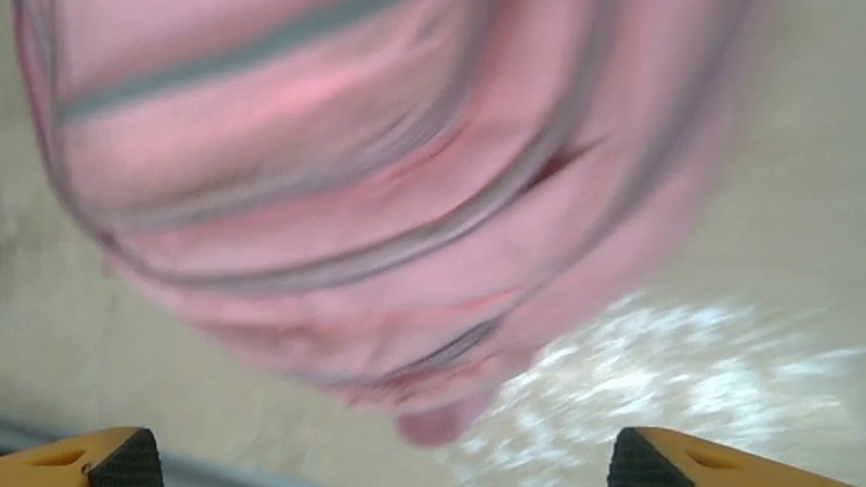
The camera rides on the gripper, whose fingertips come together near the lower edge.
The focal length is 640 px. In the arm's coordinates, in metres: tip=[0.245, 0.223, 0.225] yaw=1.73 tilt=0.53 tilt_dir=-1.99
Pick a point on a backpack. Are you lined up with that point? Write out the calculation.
Backpack: at (386, 103)
Going straight down, the gripper lands at: (602, 231)
Offset right in the image ≈ -0.061 m
Offset up in the image ≈ 0.055 m
Image right, in the arm's axes = (cos(yaw), sin(yaw)) = (cos(1.73), sin(1.73)) = (-0.159, 0.987)
Image up, in the arm's axes = (-sin(yaw), cos(yaw)) = (-0.987, -0.159)
Move = offset right × image right + offset up × image up = -0.061 × (-0.159, 0.987) + 0.055 × (-0.987, -0.159) = (-0.045, -0.069) m
Goal = tip + move = (0.245, 0.223) + (-0.045, -0.069) = (0.200, 0.154) m
Length of the move = √((-0.045)² + (-0.069)²) = 0.082 m
Lined up (within 0.02 m)? 0.082 ≥ 0.02, so no
